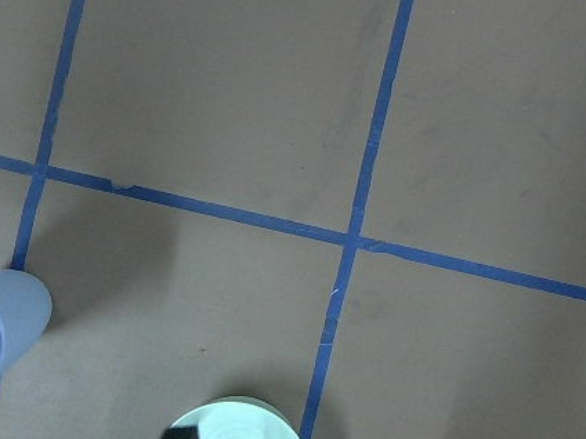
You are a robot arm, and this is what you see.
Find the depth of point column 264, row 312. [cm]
51 centimeters
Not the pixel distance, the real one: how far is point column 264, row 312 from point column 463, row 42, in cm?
26 centimeters
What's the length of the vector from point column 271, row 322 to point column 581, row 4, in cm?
35 centimeters
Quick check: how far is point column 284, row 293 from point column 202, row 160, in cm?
12 centimeters
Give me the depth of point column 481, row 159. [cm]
49 centimeters
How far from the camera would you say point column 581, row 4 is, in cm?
48 centimeters
